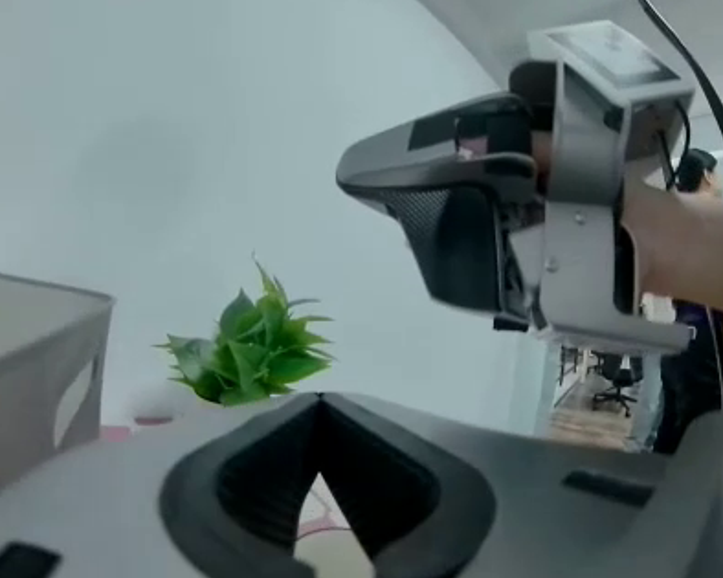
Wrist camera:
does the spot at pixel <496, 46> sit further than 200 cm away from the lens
No

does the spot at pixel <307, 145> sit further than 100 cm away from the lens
No

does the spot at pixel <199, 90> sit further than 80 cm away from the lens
No

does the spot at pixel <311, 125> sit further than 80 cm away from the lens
No

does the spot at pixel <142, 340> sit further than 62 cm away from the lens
No

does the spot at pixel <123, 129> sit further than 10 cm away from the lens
Yes

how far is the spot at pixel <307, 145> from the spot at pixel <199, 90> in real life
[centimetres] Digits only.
24.0

